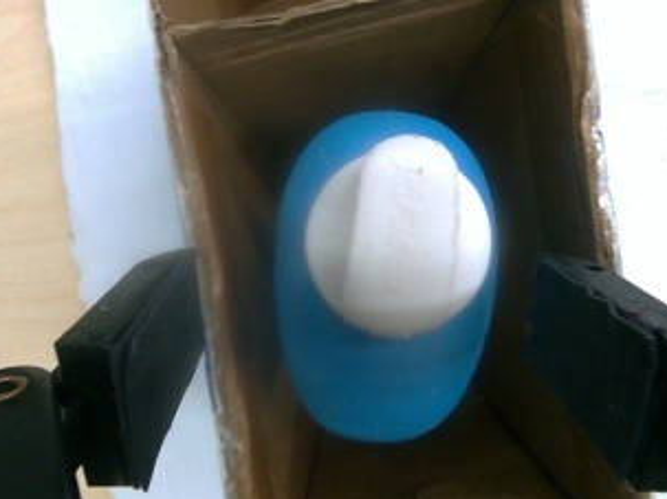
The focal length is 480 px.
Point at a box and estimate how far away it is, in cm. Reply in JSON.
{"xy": [276, 67], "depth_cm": 13.6}
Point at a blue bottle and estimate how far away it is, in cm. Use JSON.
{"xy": [386, 214], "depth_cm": 8.0}
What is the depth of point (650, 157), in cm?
26.4
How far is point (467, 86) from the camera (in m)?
0.178
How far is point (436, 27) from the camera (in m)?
0.135
